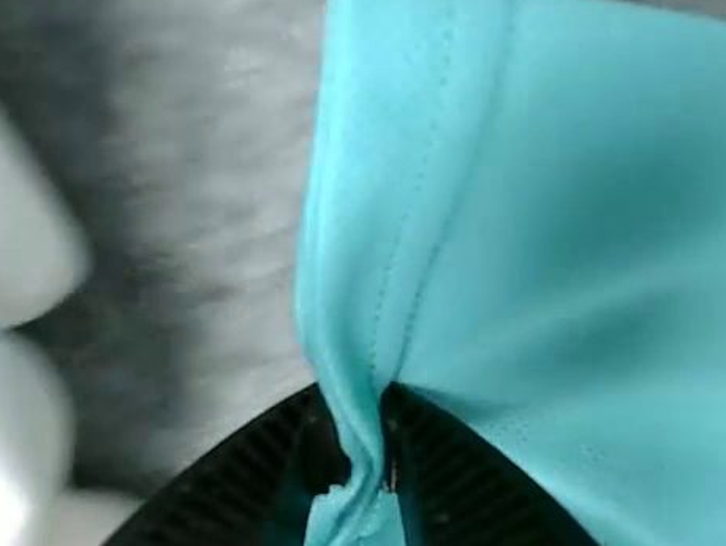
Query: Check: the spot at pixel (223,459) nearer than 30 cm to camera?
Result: Yes.
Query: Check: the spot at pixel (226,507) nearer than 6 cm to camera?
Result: No.
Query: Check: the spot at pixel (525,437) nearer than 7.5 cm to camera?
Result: No.
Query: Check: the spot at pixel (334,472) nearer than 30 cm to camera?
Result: Yes.
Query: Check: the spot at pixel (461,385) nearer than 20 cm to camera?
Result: Yes.
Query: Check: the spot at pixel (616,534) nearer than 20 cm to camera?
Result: Yes.
